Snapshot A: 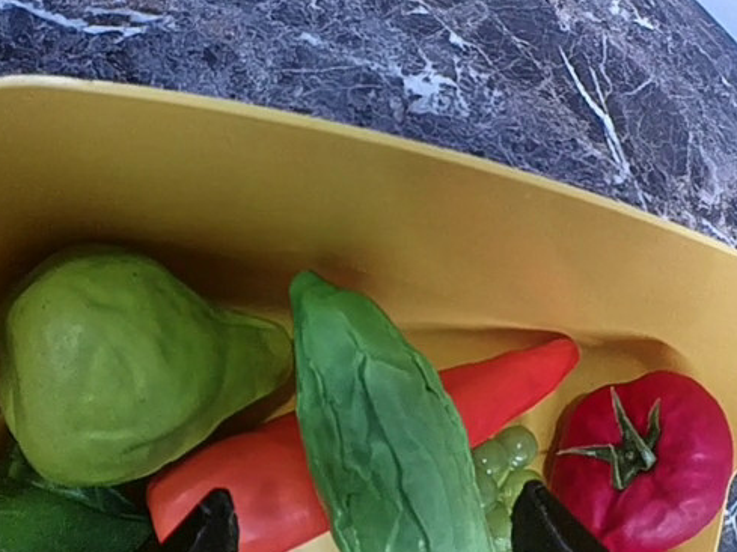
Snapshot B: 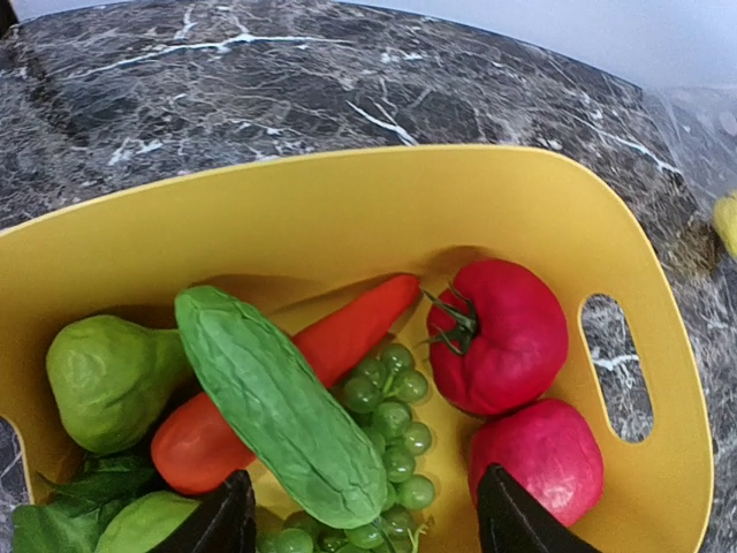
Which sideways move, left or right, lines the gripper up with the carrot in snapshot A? right
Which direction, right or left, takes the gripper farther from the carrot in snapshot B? right
